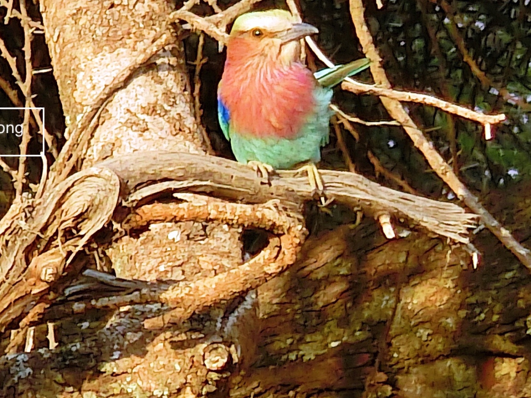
Operator: What's the distance between the thick branch seen at column 285, row 190 and the surface at column 193, row 268? Tell me briefly.
Robot: That's roughly 0.16 meters.
Operator: What's the distance between the lilac-breasted roller seen at column 275, row 92 and the surface at column 111, row 383? Tell me briefly.
Robot: That's roughly 0.34 meters.
Operator: What's the distance between the surface at column 483, row 175 and the surface at column 427, row 319? Tell me briefly.
Robot: That's roughly 0.26 meters.
